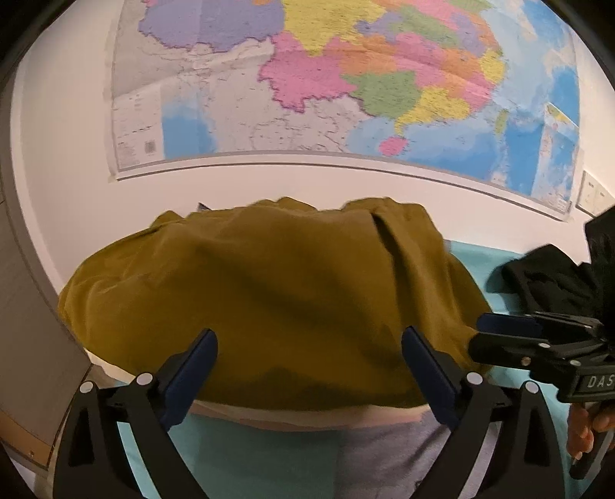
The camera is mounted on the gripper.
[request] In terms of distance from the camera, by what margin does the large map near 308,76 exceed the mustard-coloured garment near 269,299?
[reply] 97 mm
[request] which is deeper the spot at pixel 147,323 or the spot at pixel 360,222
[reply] the spot at pixel 360,222
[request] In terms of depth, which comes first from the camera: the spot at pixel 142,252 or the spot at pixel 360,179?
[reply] the spot at pixel 142,252
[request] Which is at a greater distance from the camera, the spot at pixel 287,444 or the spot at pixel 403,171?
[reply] the spot at pixel 403,171
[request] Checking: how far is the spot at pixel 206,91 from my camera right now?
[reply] 259 mm
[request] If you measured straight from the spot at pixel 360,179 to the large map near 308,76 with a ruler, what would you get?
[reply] 162 mm
